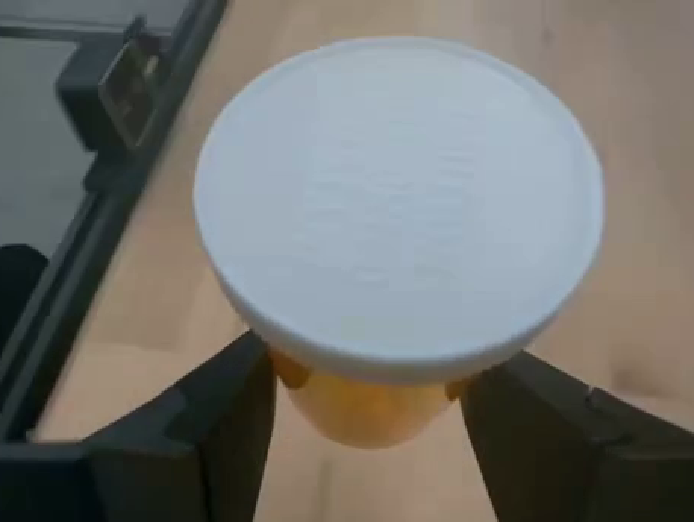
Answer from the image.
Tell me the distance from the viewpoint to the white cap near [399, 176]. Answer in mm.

about 54 mm

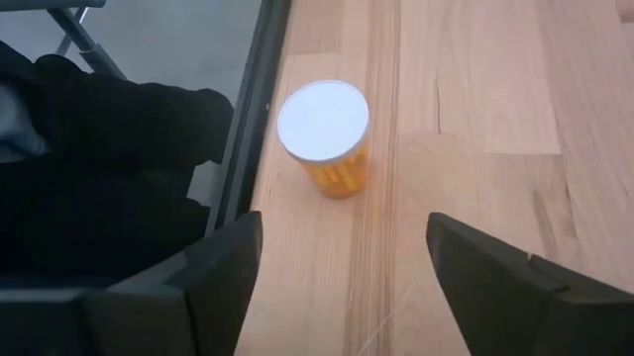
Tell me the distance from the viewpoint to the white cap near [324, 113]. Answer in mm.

about 162 mm

